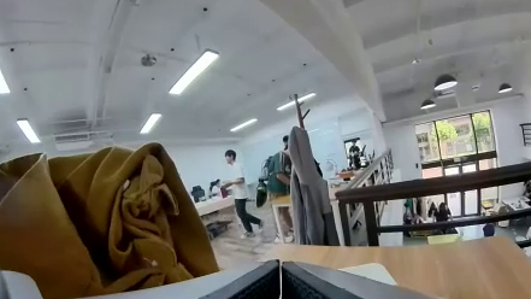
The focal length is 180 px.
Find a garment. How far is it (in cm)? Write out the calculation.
Position in the image: (312, 211)
Opposite edges: (291, 191), (326, 184)
Span in the image = sqrt((326 - 291)^2 + (191 - 184)^2) = 36 px
Actual span: about 26.0 cm
Distance from the camera = focal length * actual span / span in the image = 180 * 26.0 / 36 = 130.0 cm
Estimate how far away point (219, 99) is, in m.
5.106
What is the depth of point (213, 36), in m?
2.584
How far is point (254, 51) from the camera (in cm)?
330.5
